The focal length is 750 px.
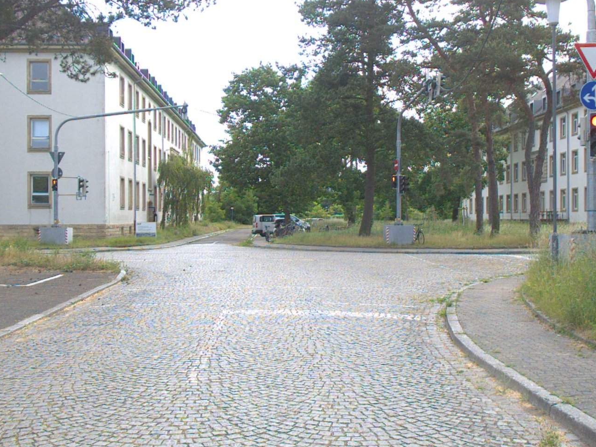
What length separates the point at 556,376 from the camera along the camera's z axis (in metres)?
7.06

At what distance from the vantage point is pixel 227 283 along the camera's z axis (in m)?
17.7

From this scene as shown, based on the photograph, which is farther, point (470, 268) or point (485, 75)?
point (485, 75)

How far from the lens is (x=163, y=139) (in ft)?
238

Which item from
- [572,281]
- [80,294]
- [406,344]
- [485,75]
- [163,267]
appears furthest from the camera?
[485,75]

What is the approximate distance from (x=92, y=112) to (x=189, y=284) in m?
33.1

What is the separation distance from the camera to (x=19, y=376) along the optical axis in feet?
25.3

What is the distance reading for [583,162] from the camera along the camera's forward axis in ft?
231

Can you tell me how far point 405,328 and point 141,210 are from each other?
51712mm

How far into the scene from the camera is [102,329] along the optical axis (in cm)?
1078

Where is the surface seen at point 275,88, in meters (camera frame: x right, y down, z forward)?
(-1.81, -10.21, 59.53)

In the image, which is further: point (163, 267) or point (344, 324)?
point (163, 267)

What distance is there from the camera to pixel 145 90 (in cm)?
6238

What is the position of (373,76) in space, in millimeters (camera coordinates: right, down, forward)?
(4166, -7789, 41565)

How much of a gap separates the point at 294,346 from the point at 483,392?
2833mm

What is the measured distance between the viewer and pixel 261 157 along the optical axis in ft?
191

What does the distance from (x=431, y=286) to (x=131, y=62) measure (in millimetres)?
48065

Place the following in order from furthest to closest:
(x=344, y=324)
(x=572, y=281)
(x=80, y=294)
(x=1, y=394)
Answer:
(x=80, y=294), (x=572, y=281), (x=344, y=324), (x=1, y=394)

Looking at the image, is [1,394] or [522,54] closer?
[1,394]

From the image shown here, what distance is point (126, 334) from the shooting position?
1031 cm

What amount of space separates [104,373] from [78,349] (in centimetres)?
175

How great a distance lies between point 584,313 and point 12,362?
22.6 feet

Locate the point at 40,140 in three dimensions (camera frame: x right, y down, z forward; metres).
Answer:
(-16.60, -5.08, 48.21)
